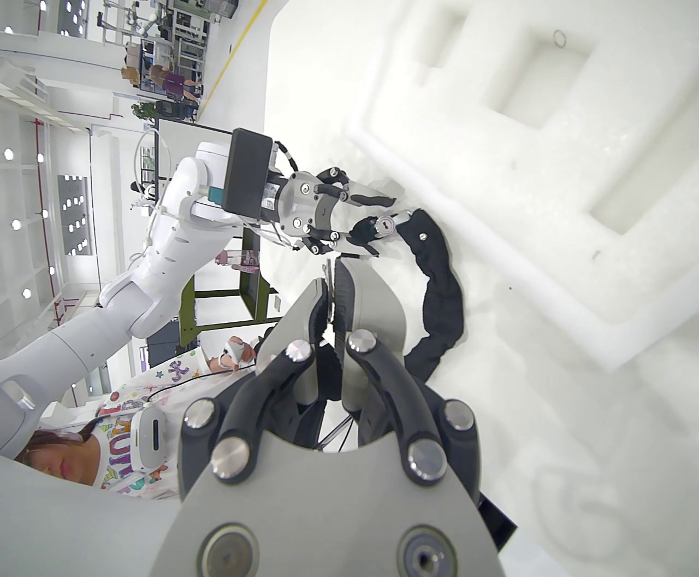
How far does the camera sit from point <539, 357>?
That's 184 millimeters.
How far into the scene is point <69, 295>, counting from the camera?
Around 5384 millimeters.
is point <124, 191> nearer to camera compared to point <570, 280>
no
